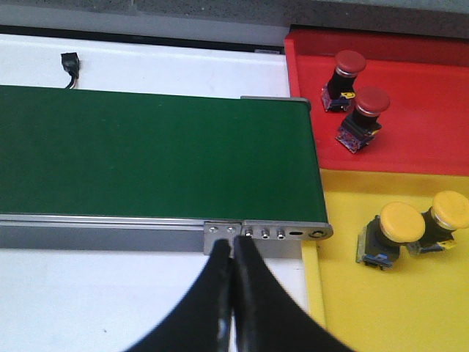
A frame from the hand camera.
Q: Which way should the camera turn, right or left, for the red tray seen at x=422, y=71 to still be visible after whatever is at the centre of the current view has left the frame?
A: Right.
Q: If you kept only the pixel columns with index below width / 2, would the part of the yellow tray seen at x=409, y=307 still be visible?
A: No.
